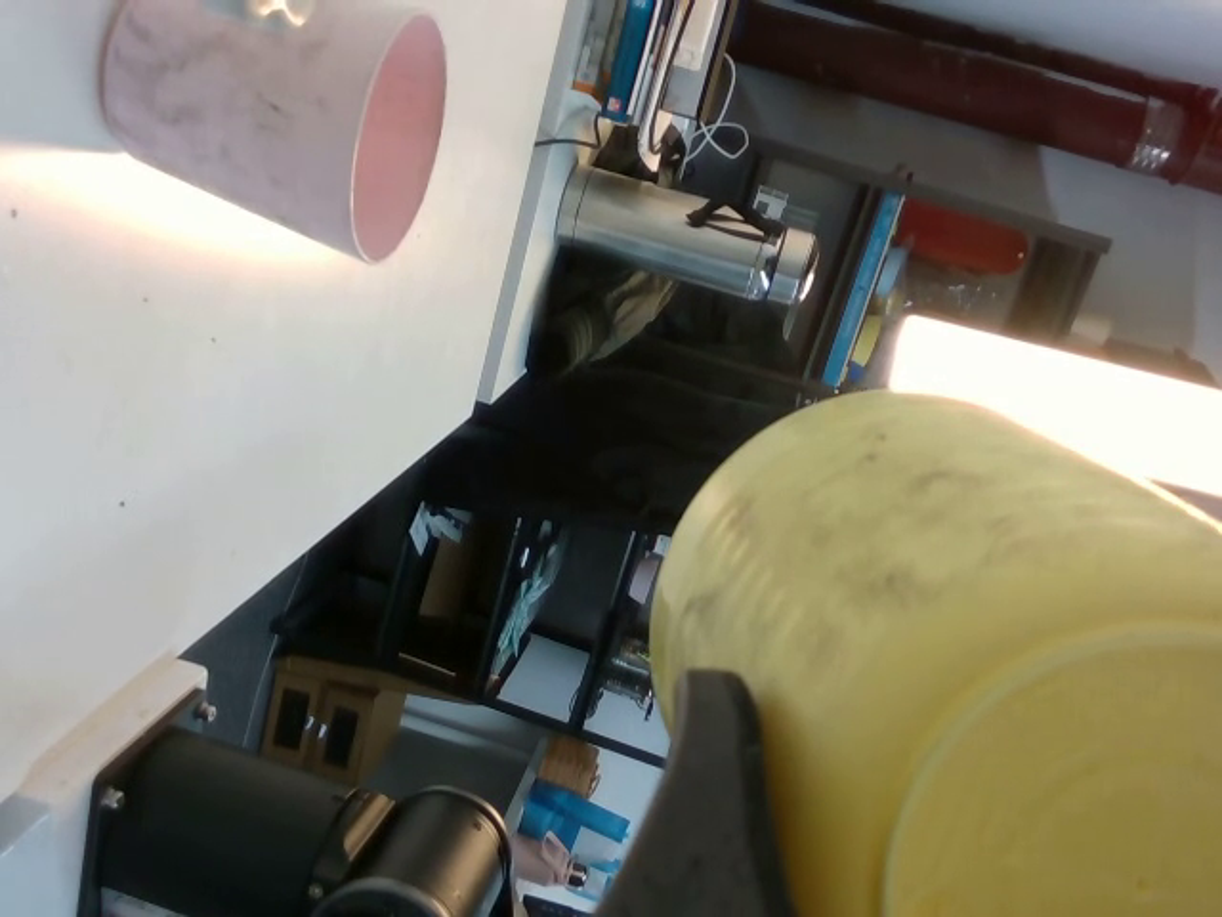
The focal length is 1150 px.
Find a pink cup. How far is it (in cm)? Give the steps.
Location: (285, 104)
Endpoints: (98, 73), (438, 145)
Size in pixels = √((438 - 98)² + (145 - 73)²) = 348 px
Real size ≈ 10.1 cm
Distance from the camera = focal length × real size / size in pixels = 1150 × 10.1 / 348 = 33.4 cm
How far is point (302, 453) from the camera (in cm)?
56.4
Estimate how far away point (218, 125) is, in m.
0.324
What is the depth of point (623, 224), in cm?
100.8
